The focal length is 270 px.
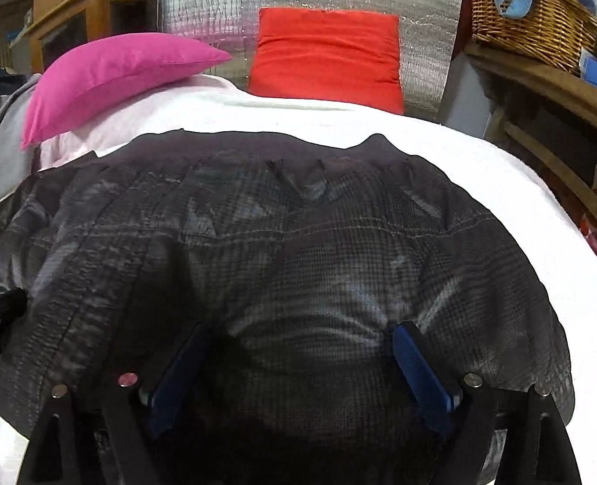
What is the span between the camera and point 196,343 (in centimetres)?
9.6

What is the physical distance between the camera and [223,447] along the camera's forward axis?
7.9 centimetres

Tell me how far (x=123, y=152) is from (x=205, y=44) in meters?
0.303

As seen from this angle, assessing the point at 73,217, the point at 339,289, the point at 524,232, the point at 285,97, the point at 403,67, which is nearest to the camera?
the point at 339,289

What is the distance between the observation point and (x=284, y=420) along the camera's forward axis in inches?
3.54

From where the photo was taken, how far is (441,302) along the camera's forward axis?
0.123 m

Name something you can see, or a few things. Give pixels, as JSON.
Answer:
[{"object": "wicker basket", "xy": [530, 19]}]

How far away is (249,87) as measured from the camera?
0.573m

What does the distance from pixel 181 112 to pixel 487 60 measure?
2.536 feet

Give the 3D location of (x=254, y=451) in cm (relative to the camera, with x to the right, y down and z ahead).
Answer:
(-1.7, 7.9, 7.9)

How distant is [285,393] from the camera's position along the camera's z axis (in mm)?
98

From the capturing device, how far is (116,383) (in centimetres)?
6.1

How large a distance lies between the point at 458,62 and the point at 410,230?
0.859m

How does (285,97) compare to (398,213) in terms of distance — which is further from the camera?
(285,97)

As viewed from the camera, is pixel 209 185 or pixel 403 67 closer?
pixel 209 185

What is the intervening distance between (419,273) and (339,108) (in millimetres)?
432

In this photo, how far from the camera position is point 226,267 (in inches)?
5.44

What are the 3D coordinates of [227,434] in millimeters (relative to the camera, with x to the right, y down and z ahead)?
(-28, 74, 83)
